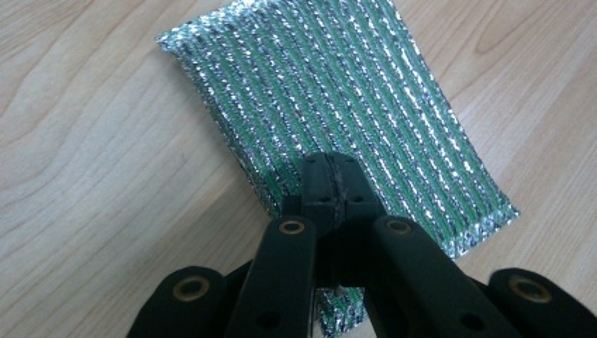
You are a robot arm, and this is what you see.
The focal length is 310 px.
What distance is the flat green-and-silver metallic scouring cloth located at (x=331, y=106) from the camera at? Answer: ~11.5 cm
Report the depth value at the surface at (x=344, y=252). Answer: ~8.1 cm
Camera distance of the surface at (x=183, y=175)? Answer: ~11.8 cm
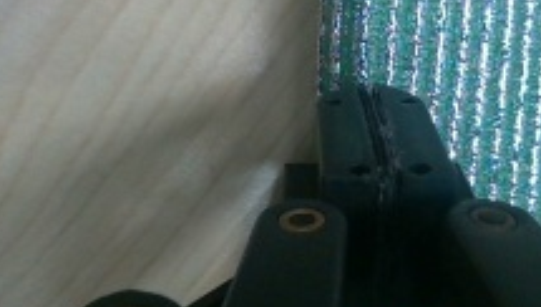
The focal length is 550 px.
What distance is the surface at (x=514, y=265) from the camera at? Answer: ~6.3 cm
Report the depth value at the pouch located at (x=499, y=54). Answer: ~12.3 cm
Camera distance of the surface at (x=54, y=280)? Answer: ~11.8 cm
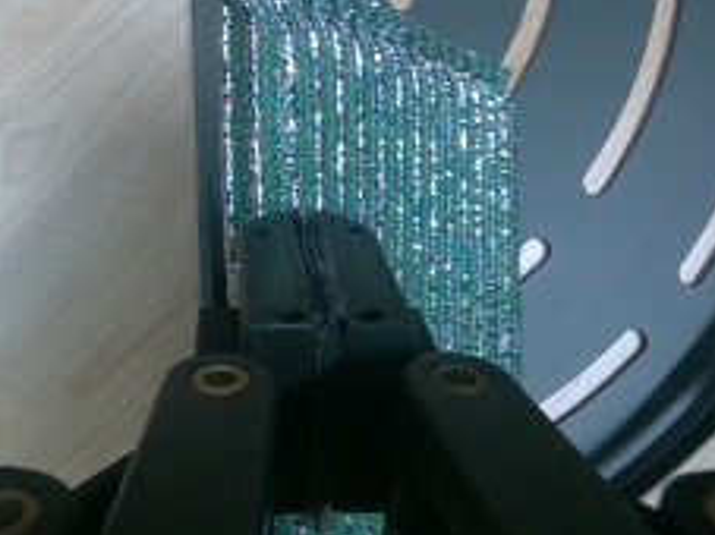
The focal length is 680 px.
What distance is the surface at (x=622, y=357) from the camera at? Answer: ~22.1 cm
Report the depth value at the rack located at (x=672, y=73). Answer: ~23.0 cm
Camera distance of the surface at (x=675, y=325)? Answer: ~22.5 cm
